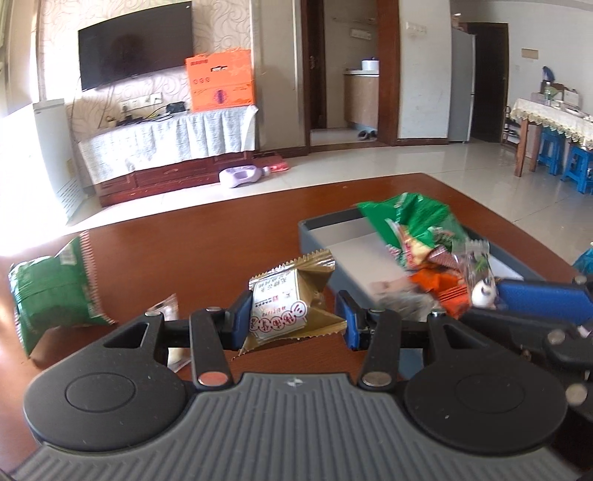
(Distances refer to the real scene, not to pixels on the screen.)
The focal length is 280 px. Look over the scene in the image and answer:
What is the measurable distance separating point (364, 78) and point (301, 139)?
1.329 metres

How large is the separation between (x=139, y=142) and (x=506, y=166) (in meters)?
3.302

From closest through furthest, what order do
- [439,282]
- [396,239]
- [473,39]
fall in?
[439,282], [396,239], [473,39]

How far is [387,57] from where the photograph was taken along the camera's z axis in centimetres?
221.9

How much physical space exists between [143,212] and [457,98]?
135.73 inches

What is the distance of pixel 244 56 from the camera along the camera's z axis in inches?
57.31

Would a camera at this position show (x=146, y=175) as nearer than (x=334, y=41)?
Yes

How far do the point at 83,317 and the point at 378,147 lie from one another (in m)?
2.731

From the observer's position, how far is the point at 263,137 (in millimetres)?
2191

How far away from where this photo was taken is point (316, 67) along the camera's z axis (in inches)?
118.82

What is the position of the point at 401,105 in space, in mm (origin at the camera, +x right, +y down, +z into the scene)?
(1067, -1278, 2444)

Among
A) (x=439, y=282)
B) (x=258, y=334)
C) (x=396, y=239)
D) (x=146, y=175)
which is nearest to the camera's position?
(x=258, y=334)

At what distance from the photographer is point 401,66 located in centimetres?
222.2

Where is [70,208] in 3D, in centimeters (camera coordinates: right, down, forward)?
(-167.4, -17.0, 151.8)

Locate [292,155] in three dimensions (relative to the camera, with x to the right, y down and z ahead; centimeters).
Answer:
(-3.2, -65.8, 233.5)

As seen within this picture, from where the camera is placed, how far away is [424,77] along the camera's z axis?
2.352 meters

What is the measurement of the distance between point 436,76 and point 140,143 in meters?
2.941

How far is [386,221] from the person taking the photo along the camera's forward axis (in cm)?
29.4

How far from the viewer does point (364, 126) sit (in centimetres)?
308.1

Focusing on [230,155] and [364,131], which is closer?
[230,155]

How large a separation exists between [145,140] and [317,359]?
1.818m

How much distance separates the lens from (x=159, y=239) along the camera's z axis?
381 mm

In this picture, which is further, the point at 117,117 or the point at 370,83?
the point at 370,83
